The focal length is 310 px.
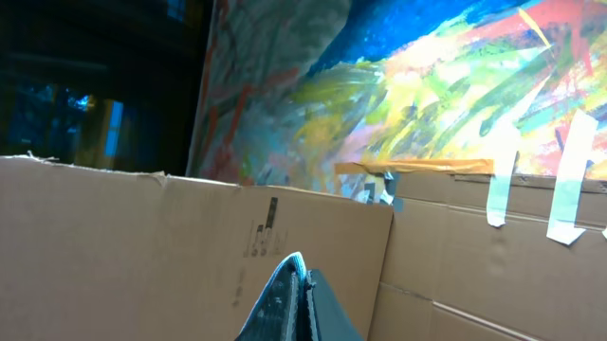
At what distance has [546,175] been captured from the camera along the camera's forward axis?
799 millimetres

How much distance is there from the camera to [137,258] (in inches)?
17.58

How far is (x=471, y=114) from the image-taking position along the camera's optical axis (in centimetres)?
95.6

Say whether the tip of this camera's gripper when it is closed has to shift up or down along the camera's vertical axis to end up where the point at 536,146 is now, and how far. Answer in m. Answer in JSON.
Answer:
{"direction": "up", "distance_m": 0.101}

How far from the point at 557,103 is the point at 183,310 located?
1012 mm

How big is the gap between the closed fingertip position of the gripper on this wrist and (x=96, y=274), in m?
0.434

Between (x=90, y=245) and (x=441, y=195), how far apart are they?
3.016ft

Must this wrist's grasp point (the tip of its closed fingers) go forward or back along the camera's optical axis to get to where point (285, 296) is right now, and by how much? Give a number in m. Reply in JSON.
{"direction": "back", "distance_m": 0.023}

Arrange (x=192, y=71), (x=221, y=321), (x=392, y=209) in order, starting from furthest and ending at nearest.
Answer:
(x=192, y=71) → (x=392, y=209) → (x=221, y=321)

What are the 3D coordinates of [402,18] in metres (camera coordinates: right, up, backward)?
(0.375, 0.587, -1.176)

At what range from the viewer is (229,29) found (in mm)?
2142

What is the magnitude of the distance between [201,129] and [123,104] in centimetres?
52.7

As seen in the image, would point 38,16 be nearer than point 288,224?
No

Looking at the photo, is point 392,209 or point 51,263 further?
point 392,209

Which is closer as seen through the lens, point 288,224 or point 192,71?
point 288,224

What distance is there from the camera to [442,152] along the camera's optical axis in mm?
999

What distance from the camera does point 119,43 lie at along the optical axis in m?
2.012

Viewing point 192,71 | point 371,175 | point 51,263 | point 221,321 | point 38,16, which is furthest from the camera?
point 192,71

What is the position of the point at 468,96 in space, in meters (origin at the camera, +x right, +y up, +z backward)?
(0.517, 0.238, -0.971)

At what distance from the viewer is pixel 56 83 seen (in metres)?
1.833

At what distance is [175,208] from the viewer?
0.480 metres

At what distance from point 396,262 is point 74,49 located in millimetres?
2182

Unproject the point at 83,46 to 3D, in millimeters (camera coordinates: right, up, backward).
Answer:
(-1370, 772, -1891)

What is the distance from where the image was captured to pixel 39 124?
1806 mm

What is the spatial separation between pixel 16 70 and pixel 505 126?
7.841ft

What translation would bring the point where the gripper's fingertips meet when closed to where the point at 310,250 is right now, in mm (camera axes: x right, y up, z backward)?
(15, -160, -657)

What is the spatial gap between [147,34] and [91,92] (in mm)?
542
